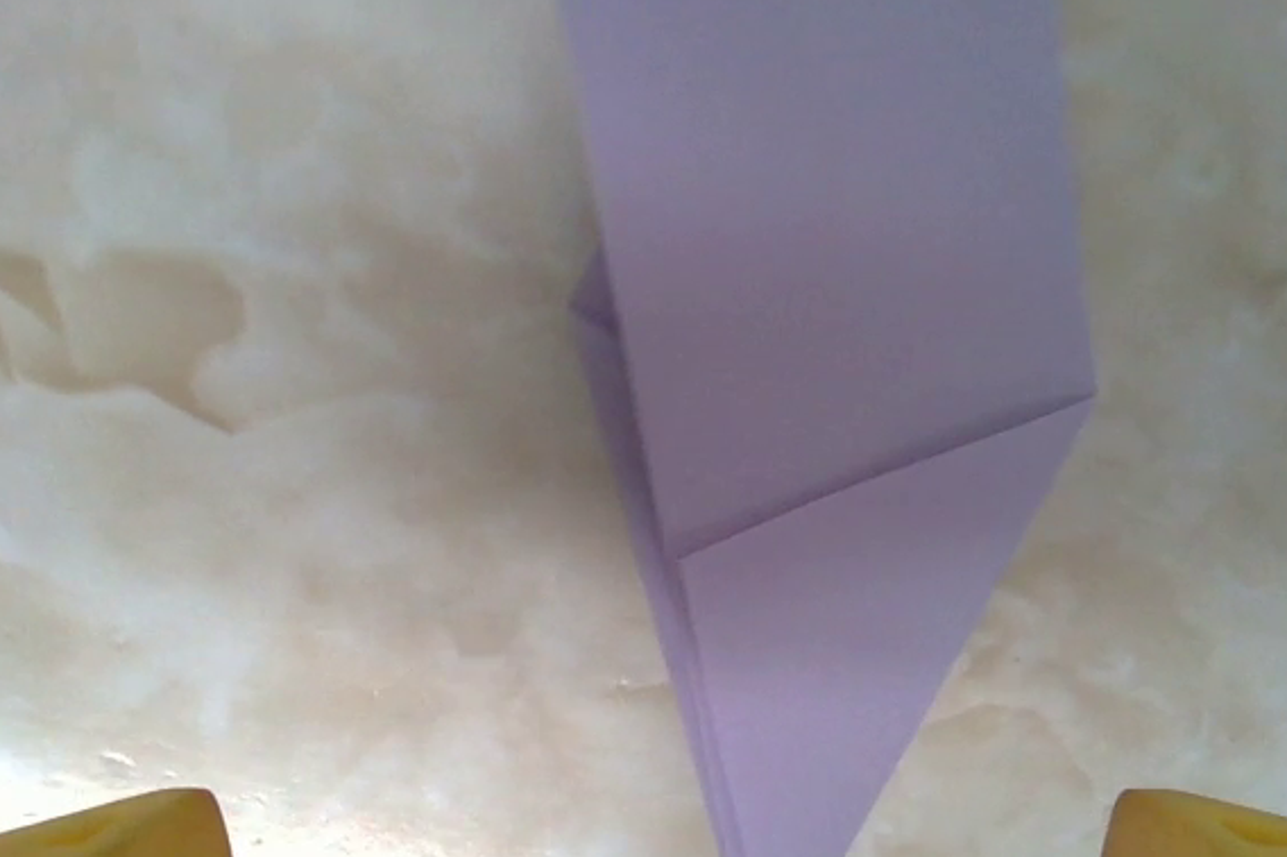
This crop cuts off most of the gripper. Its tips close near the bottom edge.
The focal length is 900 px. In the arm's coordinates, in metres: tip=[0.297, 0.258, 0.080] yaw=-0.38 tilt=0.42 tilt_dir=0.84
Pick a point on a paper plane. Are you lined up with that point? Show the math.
Paper plane: pixel (846, 286)
Spot straight below the gripper: (606, 669)
Error right in the image ≈ 0.045 m
Error up in the image ≈ 0.070 m
Image right, in the arm's axes = (cos(yaw), sin(yaw)) = (cos(-0.38), sin(-0.38)) = (0.929, -0.371)
Image up, in the arm's axes = (-sin(yaw), cos(yaw)) = (0.371, 0.929)
Move = error right * image right + error up * image up = 0.045 * (0.929, -0.371) + 0.070 * (0.371, 0.929) = (0.068, 0.048) m
New position = tip + move = (0.297, 0.258) + (0.068, 0.048) = (0.365, 0.306) m
Length of the move = sqrt(0.068^2 + 0.048^2) = 0.083 m
Lined up (within 0.02 m)? 0.083 >= 0.02, so no
